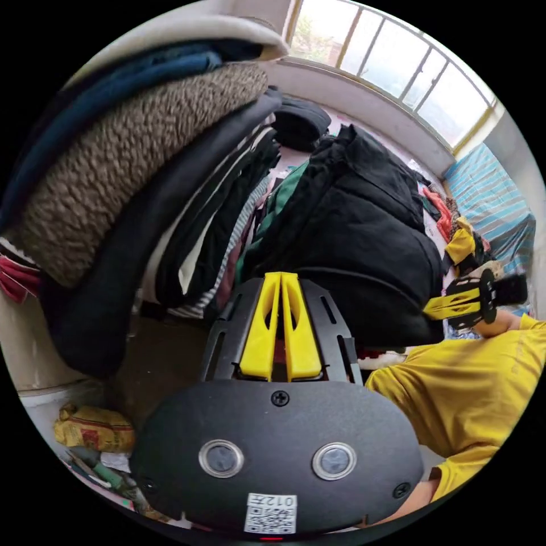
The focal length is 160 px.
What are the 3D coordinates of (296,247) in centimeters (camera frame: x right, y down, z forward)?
(3.1, -4.6, 23.0)

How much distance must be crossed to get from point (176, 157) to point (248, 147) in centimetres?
13.0

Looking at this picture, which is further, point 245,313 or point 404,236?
point 404,236

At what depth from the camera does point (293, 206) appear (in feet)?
0.75

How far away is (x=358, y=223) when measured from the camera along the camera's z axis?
8.06 inches

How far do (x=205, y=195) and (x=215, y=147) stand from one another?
58mm

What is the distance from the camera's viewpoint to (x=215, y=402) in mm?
44

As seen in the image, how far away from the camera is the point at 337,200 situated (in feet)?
0.70

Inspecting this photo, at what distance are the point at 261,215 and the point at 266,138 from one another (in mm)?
204

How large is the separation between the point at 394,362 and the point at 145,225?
0.79m

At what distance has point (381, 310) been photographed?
7.41 inches

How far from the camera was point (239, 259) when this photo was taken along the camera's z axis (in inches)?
11.40

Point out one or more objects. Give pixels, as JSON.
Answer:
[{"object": "window", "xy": [398, 62]}, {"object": "yellow sleeve", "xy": [467, 467]}]

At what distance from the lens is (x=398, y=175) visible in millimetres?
221

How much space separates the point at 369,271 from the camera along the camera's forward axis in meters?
0.19

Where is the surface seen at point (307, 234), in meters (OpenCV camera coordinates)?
(0.047, -0.063, 0.223)

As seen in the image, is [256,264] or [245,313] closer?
[245,313]

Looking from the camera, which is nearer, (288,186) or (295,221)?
(295,221)
